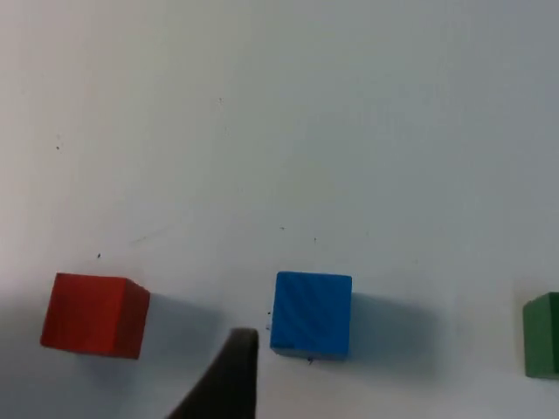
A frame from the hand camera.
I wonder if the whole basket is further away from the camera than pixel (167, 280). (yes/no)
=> not found
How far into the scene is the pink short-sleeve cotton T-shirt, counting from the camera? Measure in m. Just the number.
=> not in the image
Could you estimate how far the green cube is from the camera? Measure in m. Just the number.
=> 0.328
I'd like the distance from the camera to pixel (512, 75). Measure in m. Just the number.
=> 0.436
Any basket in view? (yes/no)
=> no
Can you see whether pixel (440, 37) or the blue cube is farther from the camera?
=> pixel (440, 37)
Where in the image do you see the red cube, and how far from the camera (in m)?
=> (94, 315), 0.349m
